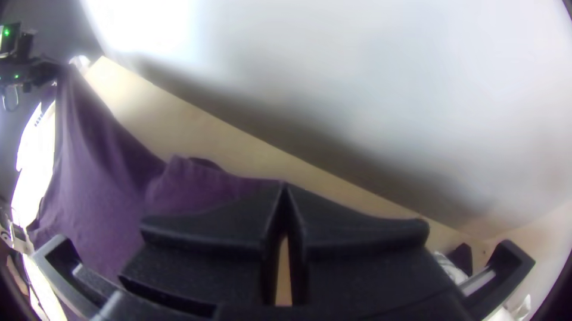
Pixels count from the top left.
Depth comparison of the surface at (x=331, y=123) and the surface at (x=384, y=101): the farther is the surface at (x=331, y=123).
The distance from the camera to the surface at (x=397, y=109) is 27.0 centimeters.
The estimated depth of the surface at (x=342, y=189) from the camera is 26.6 centimeters.
From where the picture was taken, the surface at (x=461, y=165) is about 26.5 centimeters away.
In this image, the depth of the surface at (x=202, y=143) is roughly 29.7 centimeters.
